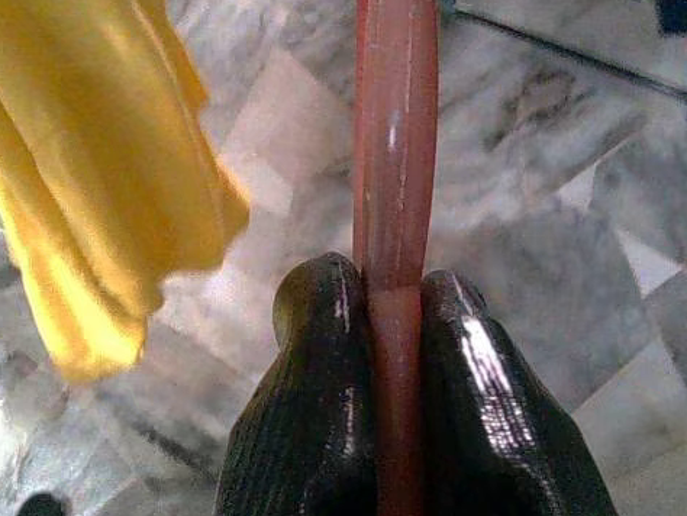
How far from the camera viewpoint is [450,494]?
0.062 meters

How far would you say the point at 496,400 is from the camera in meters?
0.065

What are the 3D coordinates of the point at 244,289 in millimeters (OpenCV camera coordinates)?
(-160, 52, 950)

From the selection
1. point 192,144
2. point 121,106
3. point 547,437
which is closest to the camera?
point 547,437

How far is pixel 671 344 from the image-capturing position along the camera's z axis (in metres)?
0.944

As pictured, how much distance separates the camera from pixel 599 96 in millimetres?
1199

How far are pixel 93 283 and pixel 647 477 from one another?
0.844 meters

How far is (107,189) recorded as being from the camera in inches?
11.72

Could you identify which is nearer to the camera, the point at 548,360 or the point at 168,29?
the point at 168,29

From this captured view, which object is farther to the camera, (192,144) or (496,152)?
(496,152)

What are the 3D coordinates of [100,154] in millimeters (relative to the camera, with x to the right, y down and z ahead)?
(-117, -49, 284)

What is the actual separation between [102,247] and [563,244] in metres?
0.871

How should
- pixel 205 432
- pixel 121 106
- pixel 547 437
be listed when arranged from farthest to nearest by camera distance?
pixel 205 432 → pixel 121 106 → pixel 547 437

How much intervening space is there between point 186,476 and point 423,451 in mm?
823

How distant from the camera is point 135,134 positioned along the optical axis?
289 millimetres

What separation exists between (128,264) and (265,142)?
0.802 meters

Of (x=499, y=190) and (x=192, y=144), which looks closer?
(x=192, y=144)

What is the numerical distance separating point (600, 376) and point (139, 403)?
0.707m

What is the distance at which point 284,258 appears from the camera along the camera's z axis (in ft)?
3.223

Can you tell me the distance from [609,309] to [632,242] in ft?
0.469

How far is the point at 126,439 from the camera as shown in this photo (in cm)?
82.7

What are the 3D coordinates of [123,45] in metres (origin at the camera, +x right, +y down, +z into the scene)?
(-0.098, -0.094, 0.266)

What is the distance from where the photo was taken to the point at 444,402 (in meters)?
0.067
